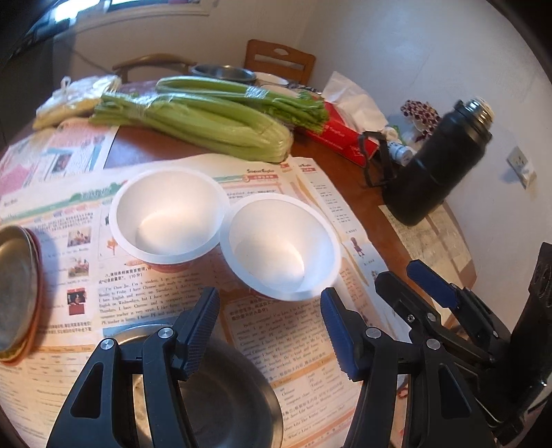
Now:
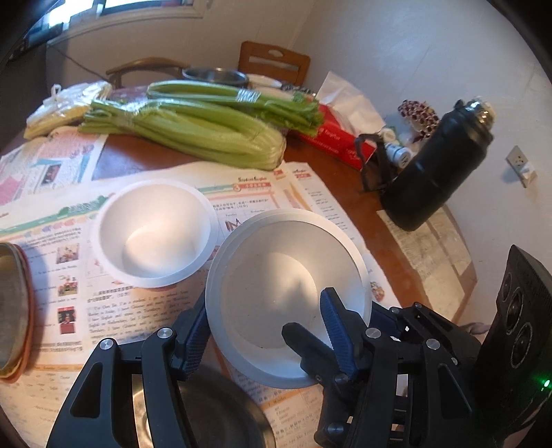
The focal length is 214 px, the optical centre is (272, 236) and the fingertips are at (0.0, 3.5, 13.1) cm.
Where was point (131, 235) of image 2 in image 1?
[145, 219]
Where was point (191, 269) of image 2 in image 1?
[203, 251]
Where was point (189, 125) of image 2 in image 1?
[200, 118]
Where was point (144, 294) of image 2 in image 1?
[156, 275]
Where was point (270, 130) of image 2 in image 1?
[278, 125]
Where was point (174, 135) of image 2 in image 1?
[186, 127]
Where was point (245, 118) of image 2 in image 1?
[254, 113]
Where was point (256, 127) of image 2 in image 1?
[265, 122]
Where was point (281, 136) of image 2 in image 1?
[288, 131]
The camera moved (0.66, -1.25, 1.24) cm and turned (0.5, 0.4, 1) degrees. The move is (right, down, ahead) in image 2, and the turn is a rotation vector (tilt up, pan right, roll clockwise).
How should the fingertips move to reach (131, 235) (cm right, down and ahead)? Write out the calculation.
In image 1: (145, 219)
Lens distortion: too large to triangulate
Depth ≈ 18.6 cm
Right of the camera ≈ -14.6 cm
Down from the camera ≈ 0.0 cm
From the fingertips = (right, down, depth) - fingertips = (-14.6, 0.0, 18.6) - (0.0, 3.5, 13.1) = (-14.6, -3.5, 5.5) cm
Between the fingers? no
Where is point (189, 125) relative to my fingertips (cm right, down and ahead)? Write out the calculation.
In image 1: (200, 118)
Lens distortion: too large to triangulate
Depth ≈ 25.8 cm
Right of the camera ≈ -11.8 cm
Down from the camera ≈ -15.8 cm
From the fingertips = (right, down, depth) - fingertips = (-11.8, -15.8, 25.8) - (0.0, 3.5, 13.1) = (-11.8, -19.3, 12.7) cm
Between the fingers? no
